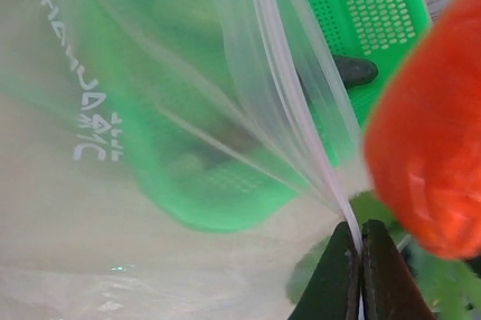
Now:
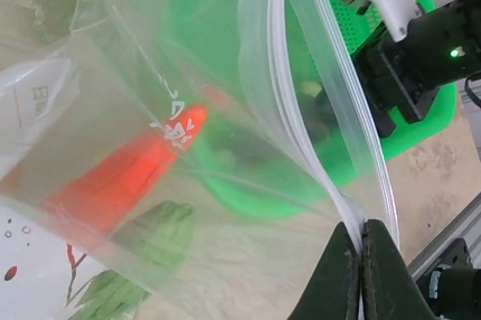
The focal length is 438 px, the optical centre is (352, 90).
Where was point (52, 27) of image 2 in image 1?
out of view
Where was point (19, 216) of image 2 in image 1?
out of view
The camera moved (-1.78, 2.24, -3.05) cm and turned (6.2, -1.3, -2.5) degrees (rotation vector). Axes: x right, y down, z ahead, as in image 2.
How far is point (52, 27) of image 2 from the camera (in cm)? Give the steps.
In image 1: out of view, so can't triangulate
Depth ≈ 30.3 cm
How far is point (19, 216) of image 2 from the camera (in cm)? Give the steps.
In image 1: out of view, so can't triangulate
Depth ≈ 25.0 cm
